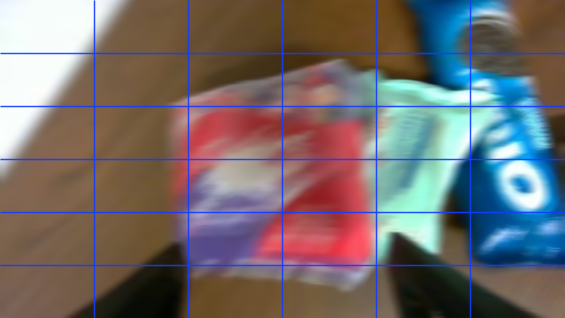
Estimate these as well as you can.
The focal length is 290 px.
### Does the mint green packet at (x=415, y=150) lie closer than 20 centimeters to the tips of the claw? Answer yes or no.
Yes

